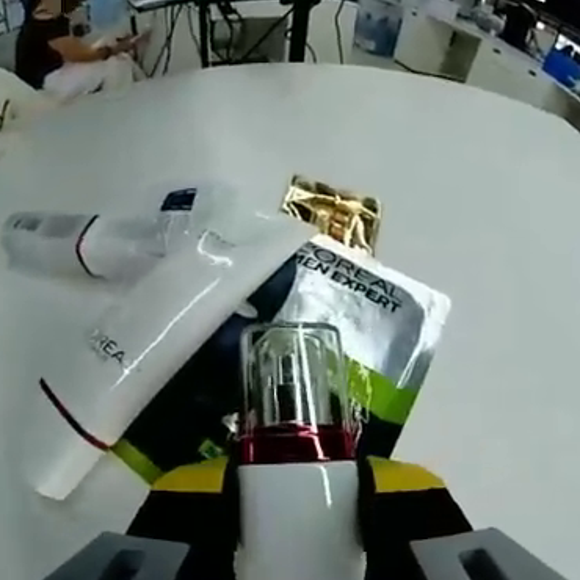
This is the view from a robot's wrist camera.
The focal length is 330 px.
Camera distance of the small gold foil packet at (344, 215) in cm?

20.5 cm.

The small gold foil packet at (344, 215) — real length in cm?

6.5 cm.

